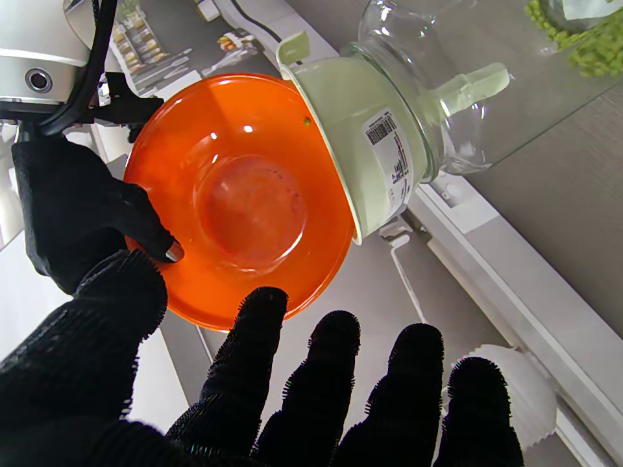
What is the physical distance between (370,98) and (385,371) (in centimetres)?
35.4

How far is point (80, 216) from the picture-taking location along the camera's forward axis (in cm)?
20.8

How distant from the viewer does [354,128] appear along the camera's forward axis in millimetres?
172

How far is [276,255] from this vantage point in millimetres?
288

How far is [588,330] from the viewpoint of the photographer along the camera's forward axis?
0.426 metres

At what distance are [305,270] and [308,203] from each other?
5.3 centimetres

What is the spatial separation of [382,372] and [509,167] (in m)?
0.281

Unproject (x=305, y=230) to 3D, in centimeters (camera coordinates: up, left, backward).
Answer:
(0.2, 0.6, -28.7)

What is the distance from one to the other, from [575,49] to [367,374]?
0.376 metres

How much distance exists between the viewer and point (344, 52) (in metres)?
0.209

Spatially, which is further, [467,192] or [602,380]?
[467,192]

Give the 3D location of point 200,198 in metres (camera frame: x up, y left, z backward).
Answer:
(0.028, 0.090, -0.280)

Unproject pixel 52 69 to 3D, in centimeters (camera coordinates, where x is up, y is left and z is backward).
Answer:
(9.3, 14.6, -18.9)

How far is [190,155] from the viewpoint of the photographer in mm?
269

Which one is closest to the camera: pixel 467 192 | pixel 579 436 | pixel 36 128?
pixel 36 128

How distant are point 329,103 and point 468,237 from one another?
0.390 meters

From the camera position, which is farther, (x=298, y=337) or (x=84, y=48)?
(x=298, y=337)

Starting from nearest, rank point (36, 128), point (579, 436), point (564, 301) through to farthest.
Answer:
point (36, 128) → point (579, 436) → point (564, 301)

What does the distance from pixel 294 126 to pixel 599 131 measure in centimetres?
22.7

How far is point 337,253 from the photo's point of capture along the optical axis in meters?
0.261

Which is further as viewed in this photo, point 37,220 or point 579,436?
point 579,436

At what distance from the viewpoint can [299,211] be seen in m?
0.287

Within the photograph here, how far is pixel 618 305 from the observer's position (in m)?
0.388
